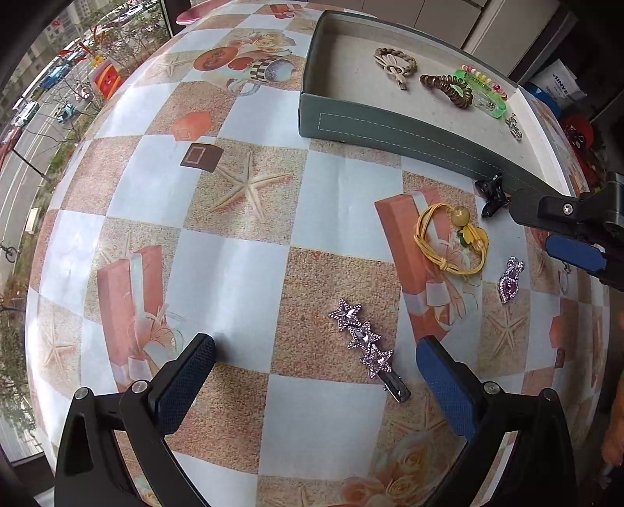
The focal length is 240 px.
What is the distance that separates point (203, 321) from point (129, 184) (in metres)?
0.105

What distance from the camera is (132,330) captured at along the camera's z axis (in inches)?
4.07

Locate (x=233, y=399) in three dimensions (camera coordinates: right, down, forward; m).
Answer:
(-0.042, 0.068, 0.105)

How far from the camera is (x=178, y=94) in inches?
5.36

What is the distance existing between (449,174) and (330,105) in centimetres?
10.1

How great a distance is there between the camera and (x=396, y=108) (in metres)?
0.155

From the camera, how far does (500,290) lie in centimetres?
12.9

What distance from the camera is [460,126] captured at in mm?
160

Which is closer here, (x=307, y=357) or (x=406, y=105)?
(x=307, y=357)

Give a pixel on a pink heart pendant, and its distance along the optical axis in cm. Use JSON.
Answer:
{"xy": [509, 281], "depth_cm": 12.8}

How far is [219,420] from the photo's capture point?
0.102 metres

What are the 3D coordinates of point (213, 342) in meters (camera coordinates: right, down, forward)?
(-0.050, 0.037, 0.108)

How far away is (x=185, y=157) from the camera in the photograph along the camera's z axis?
127 mm

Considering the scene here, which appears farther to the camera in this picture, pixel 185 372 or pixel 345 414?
pixel 345 414

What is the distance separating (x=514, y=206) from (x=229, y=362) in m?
0.169

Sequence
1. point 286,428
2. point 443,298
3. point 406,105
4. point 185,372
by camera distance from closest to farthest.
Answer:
point 185,372
point 286,428
point 443,298
point 406,105

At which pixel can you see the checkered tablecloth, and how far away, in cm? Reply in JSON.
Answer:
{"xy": [233, 273], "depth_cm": 11.9}

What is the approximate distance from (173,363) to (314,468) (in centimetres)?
9.6

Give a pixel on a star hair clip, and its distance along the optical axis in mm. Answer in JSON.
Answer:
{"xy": [366, 346], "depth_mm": 113}

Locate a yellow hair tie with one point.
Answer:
(452,242)

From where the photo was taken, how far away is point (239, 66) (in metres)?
0.151
